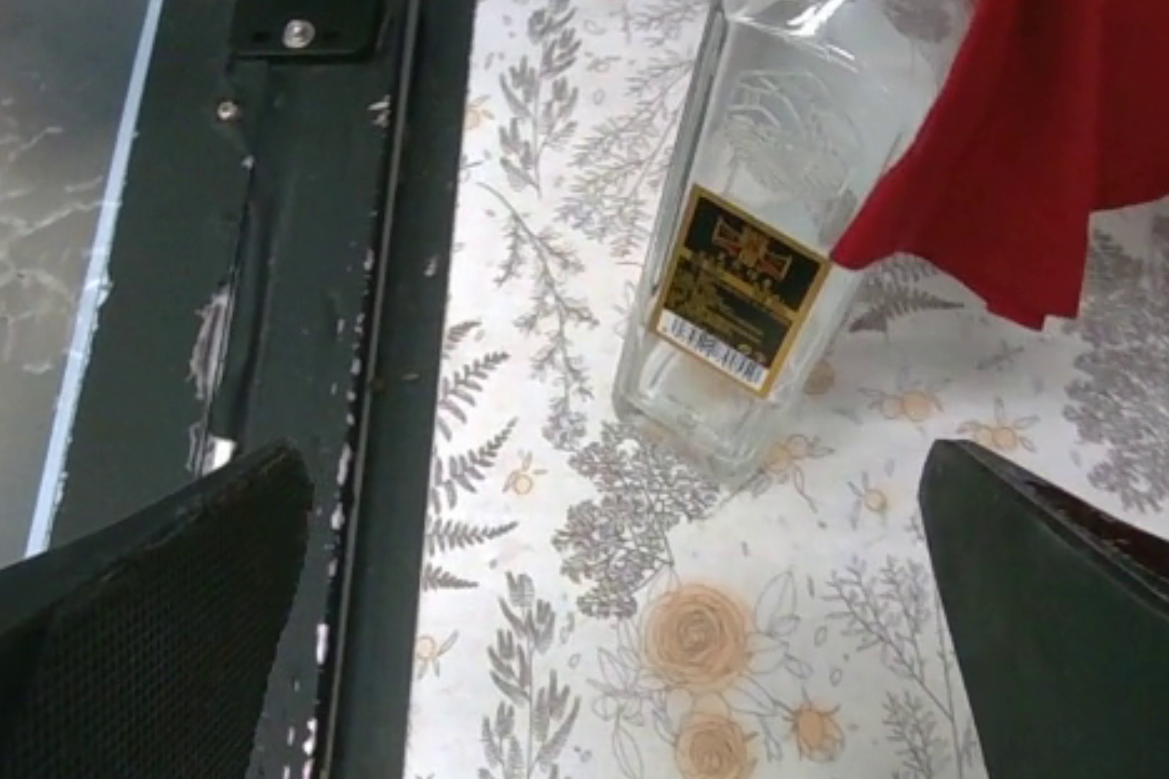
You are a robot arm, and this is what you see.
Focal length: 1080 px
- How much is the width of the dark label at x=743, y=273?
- 43 mm
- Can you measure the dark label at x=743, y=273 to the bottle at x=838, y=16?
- 84 mm
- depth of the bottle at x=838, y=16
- 258 mm
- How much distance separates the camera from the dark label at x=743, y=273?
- 315 mm
